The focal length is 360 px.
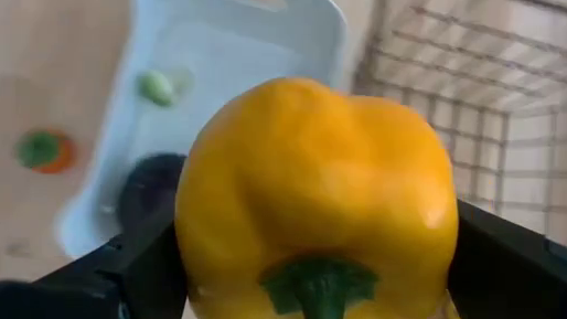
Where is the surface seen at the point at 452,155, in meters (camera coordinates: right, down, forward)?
(0.155, -0.004, 0.330)

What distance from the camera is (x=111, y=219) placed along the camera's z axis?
0.236 meters

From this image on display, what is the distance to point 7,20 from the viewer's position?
27.4 centimetres

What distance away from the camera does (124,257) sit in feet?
0.221

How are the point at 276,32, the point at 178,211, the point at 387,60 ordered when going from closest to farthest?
the point at 178,211
the point at 276,32
the point at 387,60

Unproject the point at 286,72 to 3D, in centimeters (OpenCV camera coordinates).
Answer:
(0.2, -7.5, 30.6)

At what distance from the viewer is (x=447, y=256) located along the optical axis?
80mm

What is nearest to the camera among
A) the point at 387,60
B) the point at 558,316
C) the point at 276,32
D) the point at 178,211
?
the point at 558,316

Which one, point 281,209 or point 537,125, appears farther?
point 537,125

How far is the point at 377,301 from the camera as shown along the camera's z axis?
0.087 meters

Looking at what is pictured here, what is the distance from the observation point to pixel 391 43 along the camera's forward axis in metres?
0.330

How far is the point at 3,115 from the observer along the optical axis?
0.267 metres

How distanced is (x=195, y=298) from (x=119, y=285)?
3.1cm

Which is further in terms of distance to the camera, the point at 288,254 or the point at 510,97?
the point at 510,97

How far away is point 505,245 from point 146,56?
0.269m

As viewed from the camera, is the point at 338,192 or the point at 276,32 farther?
the point at 276,32

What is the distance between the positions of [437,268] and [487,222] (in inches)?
0.71

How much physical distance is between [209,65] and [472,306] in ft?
0.861

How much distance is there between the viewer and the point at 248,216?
0.248 ft

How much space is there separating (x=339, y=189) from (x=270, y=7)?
0.227 meters

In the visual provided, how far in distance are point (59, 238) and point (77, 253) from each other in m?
0.092

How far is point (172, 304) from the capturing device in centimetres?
8.3

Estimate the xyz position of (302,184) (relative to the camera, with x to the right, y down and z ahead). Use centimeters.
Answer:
(0.4, 0.5, 7.2)
